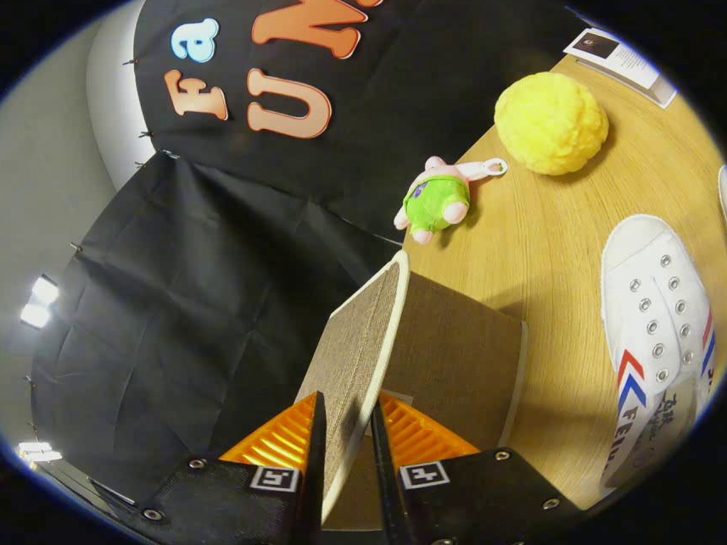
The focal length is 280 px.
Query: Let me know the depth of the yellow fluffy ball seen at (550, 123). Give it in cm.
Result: 19
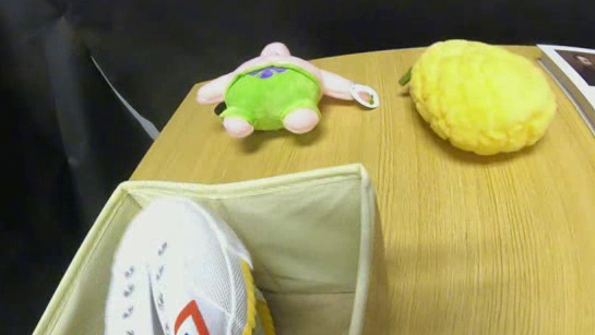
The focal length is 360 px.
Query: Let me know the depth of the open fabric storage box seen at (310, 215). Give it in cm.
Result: 21
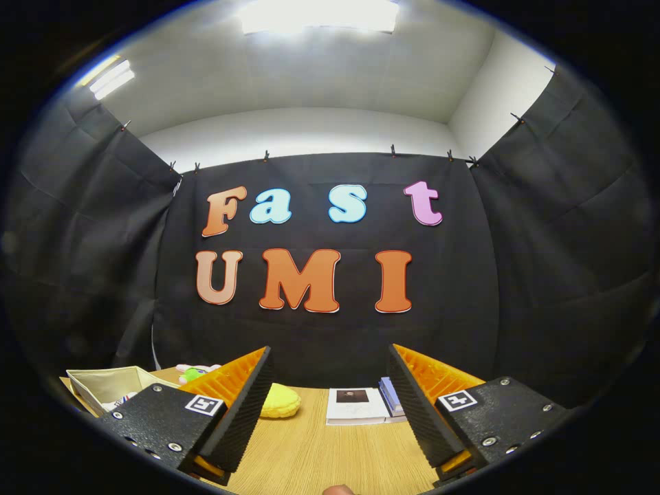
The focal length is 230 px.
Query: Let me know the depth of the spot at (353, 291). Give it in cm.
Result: 96
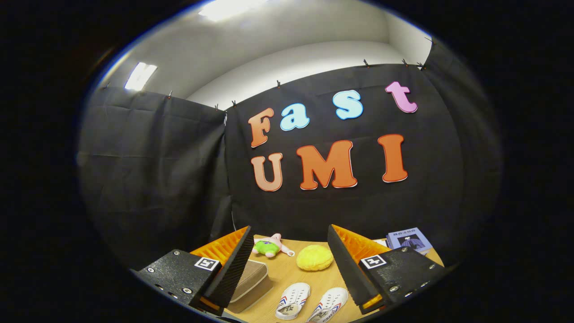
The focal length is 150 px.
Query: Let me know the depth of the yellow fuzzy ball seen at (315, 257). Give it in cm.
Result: 48
